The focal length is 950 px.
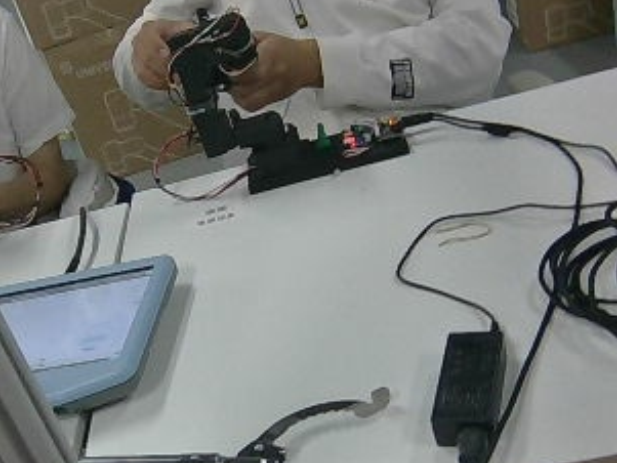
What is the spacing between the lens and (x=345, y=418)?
0.774 meters

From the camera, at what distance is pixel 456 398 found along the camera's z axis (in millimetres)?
722

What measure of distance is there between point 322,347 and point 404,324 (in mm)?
76

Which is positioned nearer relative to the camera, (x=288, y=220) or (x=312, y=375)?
(x=312, y=375)

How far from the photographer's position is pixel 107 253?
1.111 m

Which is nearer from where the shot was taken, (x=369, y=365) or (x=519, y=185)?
(x=369, y=365)

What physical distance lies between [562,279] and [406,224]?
20.3cm

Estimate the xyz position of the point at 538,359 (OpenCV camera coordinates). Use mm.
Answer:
(186, 104, 781)

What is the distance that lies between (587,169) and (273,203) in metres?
0.344

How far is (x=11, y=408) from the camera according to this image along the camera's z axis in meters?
0.505

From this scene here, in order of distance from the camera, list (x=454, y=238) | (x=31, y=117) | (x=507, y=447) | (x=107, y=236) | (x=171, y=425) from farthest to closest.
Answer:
(x=31, y=117) → (x=107, y=236) → (x=454, y=238) → (x=171, y=425) → (x=507, y=447)

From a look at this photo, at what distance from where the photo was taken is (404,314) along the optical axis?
2.863 feet

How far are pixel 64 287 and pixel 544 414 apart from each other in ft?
1.719

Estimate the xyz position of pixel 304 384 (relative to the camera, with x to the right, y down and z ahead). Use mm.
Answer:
(-4, 133, 822)

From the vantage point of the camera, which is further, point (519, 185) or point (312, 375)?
point (519, 185)

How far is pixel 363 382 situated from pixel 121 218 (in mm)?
487

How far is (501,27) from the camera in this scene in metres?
1.451

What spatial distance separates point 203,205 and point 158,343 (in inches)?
10.32

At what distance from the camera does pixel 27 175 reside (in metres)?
1.454

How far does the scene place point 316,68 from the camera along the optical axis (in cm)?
132.6

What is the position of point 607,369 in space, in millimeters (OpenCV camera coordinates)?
(233, 108, 754)

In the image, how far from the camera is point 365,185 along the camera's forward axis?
1094mm

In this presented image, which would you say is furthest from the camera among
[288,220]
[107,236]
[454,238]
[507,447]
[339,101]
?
[339,101]
